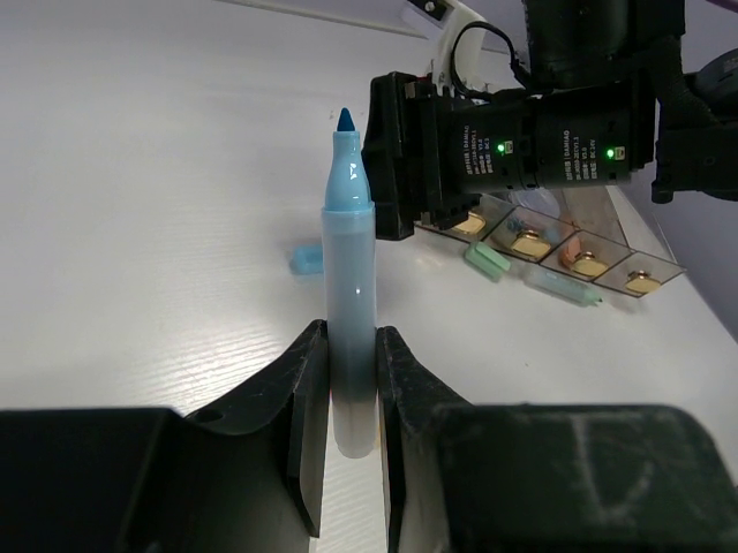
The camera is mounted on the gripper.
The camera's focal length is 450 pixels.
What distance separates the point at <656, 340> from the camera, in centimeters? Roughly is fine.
52 cm
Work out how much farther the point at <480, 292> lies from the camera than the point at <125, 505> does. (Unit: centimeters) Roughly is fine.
41 cm
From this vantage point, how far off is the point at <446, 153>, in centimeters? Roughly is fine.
28 cm
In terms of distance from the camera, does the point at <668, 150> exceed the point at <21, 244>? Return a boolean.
False
